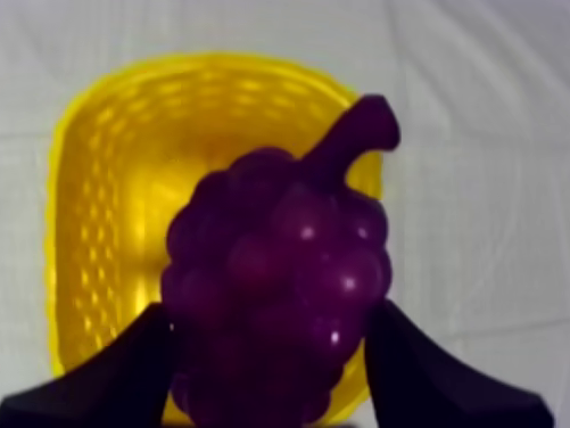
Say the depth of the yellow basket located at (114, 171). Report lengths in centimeters. Number only.
Answer:
26.2
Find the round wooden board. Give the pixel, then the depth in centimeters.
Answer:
Not visible
